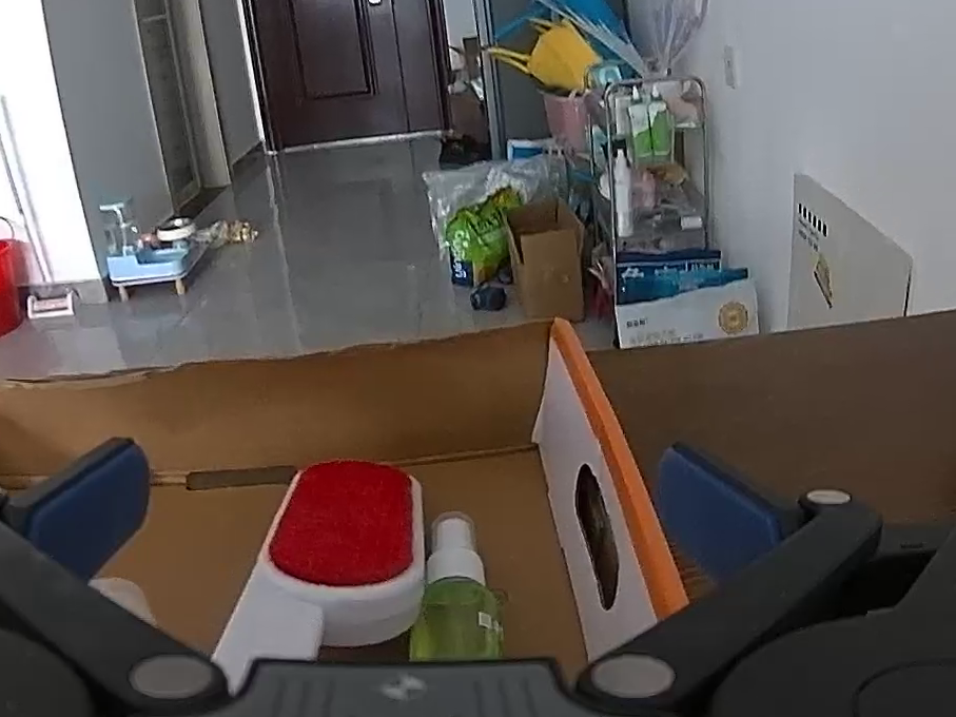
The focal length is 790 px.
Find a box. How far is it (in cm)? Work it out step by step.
Location: (547, 239)
Opposite edges: (511, 261), (581, 259)
Apparent size = √((581 - 511)² + (261 - 259)²) = 70 px
Physical size ≈ 19.0 cm
Depth = focal length × physical size / apparent size = 790 × 19.0 / 70 = 214.4 cm
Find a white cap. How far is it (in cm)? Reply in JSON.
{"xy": [459, 554], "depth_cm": 26.0}
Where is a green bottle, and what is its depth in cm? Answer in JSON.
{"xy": [459, 625], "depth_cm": 22.7}
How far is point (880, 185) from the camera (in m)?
0.953
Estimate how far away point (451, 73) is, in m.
4.503
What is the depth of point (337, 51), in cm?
451.8
